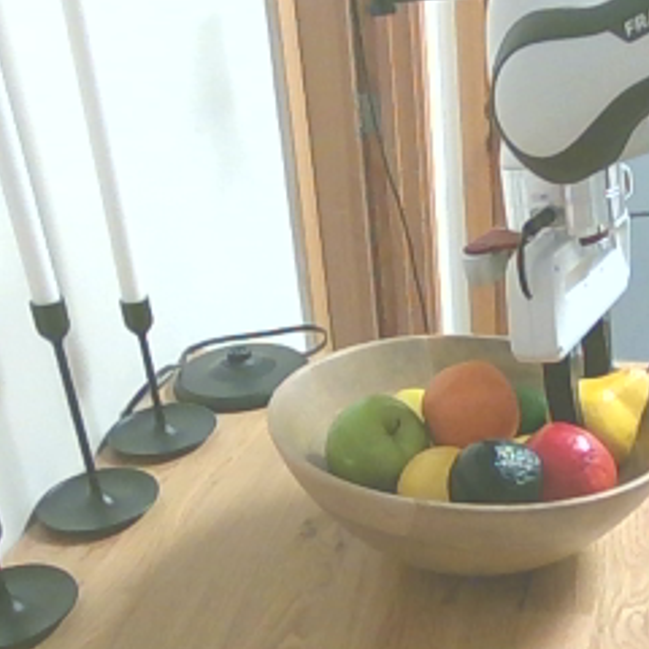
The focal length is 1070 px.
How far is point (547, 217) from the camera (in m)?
0.739
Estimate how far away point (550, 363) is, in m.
0.770
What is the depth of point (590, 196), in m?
0.741
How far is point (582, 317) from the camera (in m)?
0.773
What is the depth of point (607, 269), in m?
0.825
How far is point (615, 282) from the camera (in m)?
0.845
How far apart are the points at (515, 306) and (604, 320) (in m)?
0.149
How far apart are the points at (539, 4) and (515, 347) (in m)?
0.223
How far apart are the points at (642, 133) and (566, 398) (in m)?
0.219
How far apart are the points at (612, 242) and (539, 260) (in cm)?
15.5
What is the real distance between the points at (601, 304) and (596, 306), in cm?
1.4
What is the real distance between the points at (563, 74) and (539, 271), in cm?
14.9
